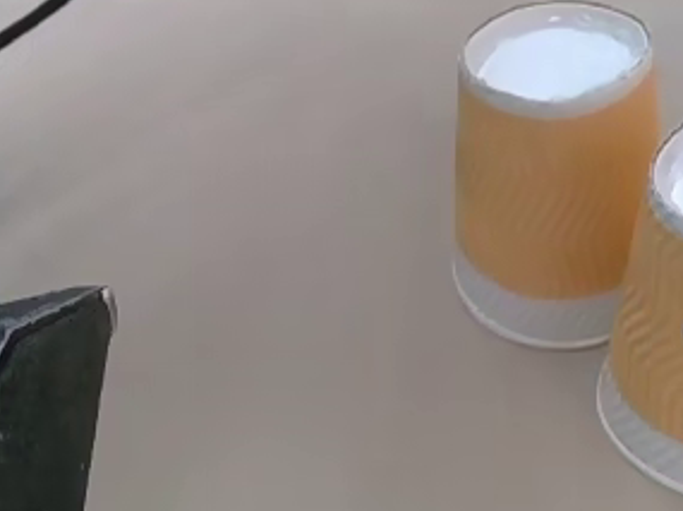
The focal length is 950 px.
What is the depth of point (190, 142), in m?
0.405
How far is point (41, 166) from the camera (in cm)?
40.9
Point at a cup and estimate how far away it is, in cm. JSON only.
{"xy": [561, 89], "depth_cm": 24.9}
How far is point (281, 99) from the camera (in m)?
0.421
